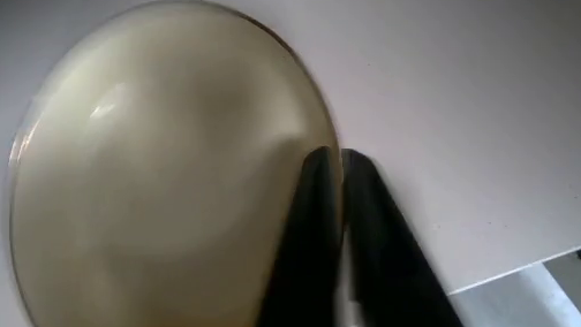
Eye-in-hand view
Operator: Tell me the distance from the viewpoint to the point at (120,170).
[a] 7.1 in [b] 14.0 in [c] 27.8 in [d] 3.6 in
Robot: [a] 7.1 in
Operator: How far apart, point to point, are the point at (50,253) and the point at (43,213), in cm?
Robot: 1.9 cm
